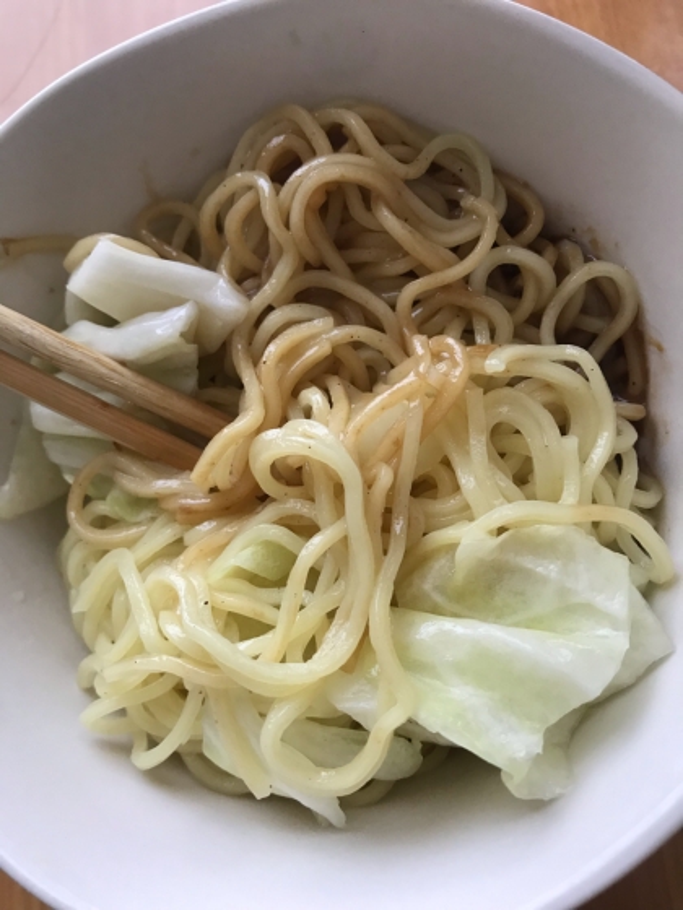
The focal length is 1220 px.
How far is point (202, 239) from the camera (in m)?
0.245
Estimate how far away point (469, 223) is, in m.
0.237
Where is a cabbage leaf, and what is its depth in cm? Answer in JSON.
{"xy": [513, 649], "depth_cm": 20.8}
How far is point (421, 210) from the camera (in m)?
0.238
